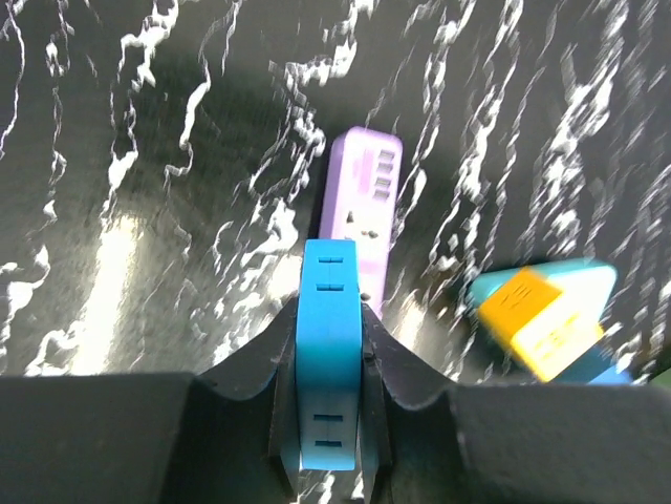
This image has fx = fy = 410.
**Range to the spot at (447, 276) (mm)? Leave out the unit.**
388

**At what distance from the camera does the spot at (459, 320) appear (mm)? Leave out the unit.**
399

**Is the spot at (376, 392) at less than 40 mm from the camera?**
Nope.

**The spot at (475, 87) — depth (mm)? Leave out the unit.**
375

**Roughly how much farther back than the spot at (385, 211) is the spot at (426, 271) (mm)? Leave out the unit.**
58

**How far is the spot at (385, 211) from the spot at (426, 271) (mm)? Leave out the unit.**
88

